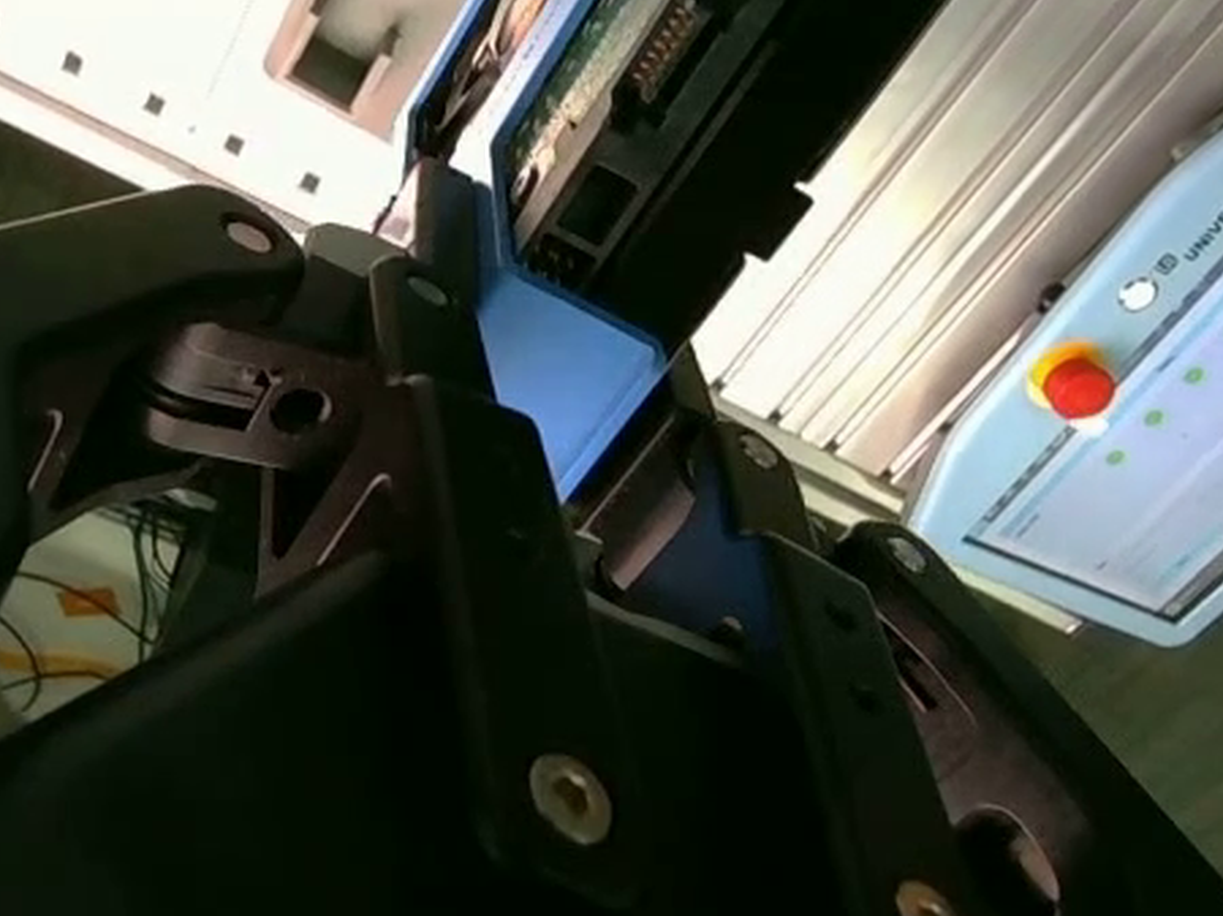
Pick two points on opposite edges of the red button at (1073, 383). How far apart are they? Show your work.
True span: about 3.1 cm
Opposite edges: (1057, 366), (1103, 413)
Span in the image = sqrt((1103 - 1057)^2 + (413 - 366)^2) = 66 px
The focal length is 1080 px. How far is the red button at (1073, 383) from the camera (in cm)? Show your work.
Distance from the camera = focal length * true span / span in the image = 1080 * 3.1 / 66 = 50.7 cm
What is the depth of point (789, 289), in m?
0.544
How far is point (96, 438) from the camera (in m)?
0.101
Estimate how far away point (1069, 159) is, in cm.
50.7
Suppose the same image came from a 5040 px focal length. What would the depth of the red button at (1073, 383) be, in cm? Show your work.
Distance from the camera = focal length * true span / span in the image = 5040 * 3.1 / 66 = 236.7 cm
